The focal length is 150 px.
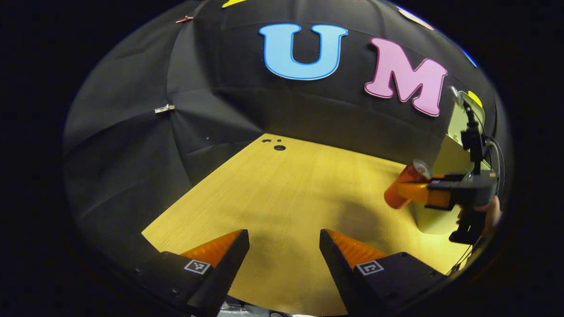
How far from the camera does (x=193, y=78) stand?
54.1 centimetres

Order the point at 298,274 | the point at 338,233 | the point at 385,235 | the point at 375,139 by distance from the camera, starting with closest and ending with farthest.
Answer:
the point at 338,233 < the point at 298,274 < the point at 385,235 < the point at 375,139

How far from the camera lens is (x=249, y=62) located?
0.52 metres

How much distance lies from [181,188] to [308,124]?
2.415ft

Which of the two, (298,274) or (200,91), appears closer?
(298,274)

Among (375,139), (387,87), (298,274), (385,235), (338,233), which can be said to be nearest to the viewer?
(338,233)

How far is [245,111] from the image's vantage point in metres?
0.71

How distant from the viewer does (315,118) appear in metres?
0.64

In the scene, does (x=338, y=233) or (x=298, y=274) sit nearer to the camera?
(x=338, y=233)

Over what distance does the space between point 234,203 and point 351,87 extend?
1.974 feet

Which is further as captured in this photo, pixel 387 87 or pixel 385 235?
pixel 387 87

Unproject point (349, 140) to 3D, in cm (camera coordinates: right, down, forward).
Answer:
(31.1, -9.8, 64.2)

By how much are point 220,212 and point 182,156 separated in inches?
19.27

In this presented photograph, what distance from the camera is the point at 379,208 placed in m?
0.36

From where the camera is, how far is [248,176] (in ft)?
1.57

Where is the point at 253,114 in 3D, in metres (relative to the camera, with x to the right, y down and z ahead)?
(-0.140, -0.249, 0.718)

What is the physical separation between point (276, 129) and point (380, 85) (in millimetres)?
539

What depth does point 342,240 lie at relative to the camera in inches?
4.30

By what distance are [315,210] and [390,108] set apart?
0.53m

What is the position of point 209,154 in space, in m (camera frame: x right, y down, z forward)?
(-0.403, -0.026, 0.768)

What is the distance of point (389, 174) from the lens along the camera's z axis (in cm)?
53.4

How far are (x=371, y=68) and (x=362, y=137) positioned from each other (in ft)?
1.15

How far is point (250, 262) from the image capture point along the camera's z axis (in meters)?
0.22
